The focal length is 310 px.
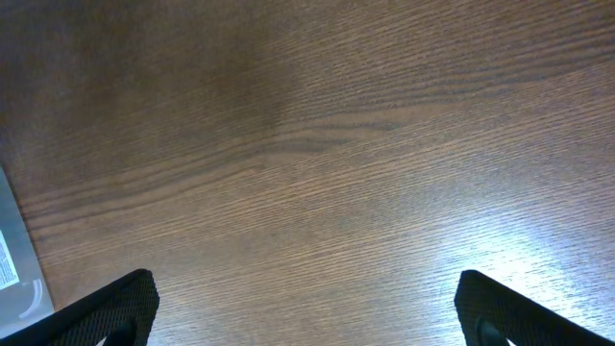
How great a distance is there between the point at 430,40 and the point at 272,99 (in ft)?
0.376

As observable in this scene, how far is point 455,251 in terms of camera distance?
8.62 inches

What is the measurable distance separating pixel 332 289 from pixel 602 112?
215 millimetres

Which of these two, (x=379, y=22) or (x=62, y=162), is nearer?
(x=379, y=22)

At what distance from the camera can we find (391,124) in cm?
21.6

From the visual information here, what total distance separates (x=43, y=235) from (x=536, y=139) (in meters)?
0.384

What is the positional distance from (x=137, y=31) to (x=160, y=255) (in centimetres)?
17.3

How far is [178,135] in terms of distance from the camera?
23.6 cm

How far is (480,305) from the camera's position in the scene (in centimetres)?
8.2

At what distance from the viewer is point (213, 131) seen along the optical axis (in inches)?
9.13

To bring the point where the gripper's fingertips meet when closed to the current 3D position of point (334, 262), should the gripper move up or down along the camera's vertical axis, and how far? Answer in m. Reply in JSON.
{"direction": "down", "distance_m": 0.032}

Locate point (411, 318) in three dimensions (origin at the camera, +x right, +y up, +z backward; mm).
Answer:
(79, -108, -228)

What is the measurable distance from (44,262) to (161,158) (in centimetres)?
14.3

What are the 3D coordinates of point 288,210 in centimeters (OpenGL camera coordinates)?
(-1.2, -2.8, -23.1)

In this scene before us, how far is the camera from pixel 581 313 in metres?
0.213

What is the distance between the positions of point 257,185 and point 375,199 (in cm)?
8.7

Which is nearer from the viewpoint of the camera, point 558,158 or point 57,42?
point 558,158

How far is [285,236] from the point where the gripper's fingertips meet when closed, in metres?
0.140

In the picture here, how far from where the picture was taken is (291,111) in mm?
223

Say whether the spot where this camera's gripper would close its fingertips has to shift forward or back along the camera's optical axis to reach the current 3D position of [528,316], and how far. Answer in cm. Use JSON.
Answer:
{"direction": "back", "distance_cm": 2.9}

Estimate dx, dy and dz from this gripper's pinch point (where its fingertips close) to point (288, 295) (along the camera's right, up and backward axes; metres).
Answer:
(-0.012, -0.060, -0.143)

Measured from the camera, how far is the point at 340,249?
0.229 m

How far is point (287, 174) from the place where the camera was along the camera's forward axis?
228 millimetres

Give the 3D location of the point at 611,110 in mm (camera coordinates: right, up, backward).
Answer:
(196, 40, -198)
